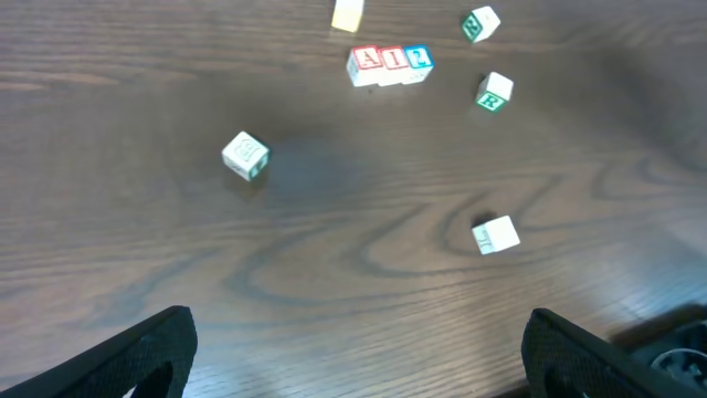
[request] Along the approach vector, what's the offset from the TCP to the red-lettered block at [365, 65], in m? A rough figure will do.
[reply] 0.34 metres.
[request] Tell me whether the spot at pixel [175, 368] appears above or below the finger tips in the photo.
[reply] Below.
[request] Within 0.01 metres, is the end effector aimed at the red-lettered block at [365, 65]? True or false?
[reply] False.
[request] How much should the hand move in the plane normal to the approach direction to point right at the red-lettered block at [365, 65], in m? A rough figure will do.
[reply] 0.01 metres right, 0.03 metres up.
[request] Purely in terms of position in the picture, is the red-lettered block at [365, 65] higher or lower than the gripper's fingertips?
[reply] Higher.
